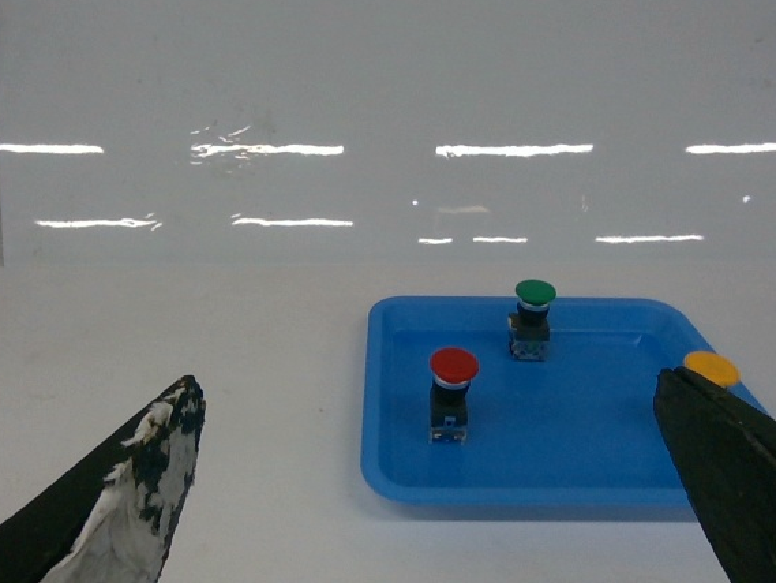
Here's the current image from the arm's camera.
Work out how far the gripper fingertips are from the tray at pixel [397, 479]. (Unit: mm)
about 339mm
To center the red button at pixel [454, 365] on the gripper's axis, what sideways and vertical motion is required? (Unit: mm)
right: 47mm and down: 205mm
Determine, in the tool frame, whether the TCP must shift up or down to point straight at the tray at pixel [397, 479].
down
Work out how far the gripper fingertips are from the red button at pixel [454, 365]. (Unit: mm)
about 324mm
